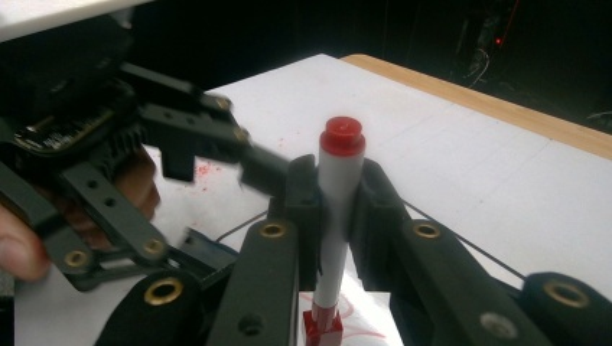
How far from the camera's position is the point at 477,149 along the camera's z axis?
0.342m

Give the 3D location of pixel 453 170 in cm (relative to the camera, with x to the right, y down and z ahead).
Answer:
(14.9, -0.2, 31.4)

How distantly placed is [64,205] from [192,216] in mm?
157

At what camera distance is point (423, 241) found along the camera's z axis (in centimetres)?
6.6

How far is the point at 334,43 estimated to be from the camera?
147.6cm

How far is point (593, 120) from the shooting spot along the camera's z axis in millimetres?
1412

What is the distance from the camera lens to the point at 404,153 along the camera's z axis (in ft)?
1.117

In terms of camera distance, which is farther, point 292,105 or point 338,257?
point 292,105

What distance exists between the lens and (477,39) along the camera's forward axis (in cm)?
170.5

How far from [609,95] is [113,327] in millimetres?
1884

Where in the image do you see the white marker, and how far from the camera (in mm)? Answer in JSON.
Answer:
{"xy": [332, 238], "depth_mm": 93}

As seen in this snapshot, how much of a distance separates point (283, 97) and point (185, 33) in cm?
81.4

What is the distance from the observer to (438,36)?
140.2 cm

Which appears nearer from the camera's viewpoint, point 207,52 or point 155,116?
point 155,116

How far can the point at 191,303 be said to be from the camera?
55 millimetres

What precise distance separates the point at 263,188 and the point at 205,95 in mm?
56

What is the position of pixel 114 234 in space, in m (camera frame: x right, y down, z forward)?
(-0.065, 0.021, 0.107)

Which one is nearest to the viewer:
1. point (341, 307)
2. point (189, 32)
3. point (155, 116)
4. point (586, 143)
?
point (155, 116)
